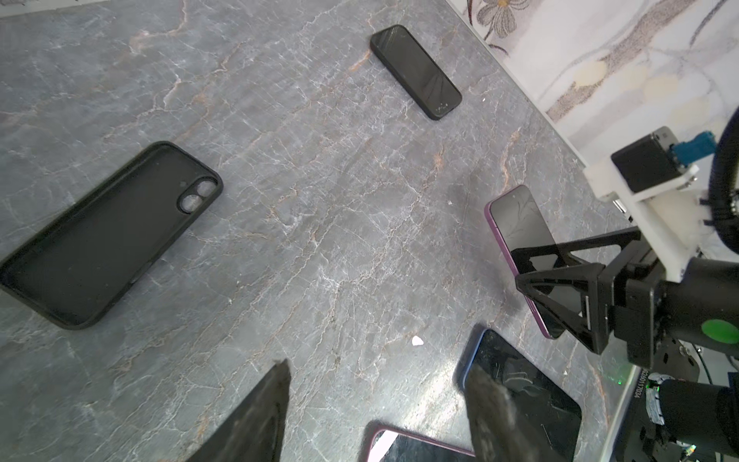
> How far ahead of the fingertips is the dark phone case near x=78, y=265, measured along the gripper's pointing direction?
4in.
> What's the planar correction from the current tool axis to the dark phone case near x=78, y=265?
9in left and 1in down.
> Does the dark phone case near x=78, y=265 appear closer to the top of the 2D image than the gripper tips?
Yes.
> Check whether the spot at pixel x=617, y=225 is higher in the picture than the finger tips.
Yes.
